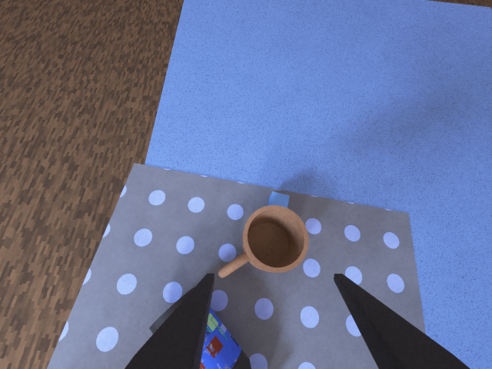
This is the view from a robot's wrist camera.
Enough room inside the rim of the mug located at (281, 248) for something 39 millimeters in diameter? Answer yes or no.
yes

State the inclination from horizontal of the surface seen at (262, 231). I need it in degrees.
0 degrees

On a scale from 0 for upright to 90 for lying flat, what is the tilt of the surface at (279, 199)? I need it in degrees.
90 degrees

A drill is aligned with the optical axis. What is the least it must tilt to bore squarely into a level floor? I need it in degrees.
23 degrees

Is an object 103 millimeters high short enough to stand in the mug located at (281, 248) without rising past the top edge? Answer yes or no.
no

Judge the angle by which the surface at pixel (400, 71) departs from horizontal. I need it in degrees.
0 degrees

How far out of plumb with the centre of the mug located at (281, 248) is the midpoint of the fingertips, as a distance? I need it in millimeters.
47 millimeters

